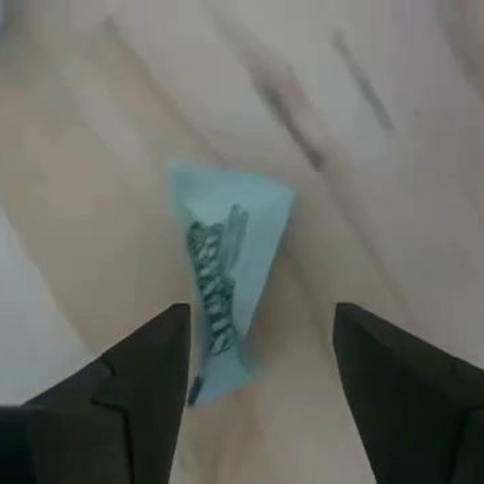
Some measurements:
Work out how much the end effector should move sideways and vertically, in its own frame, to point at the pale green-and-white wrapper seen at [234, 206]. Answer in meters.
0.007 left / 0.026 up
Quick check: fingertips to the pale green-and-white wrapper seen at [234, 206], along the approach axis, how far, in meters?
0.009
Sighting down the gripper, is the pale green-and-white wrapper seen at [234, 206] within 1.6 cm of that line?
No
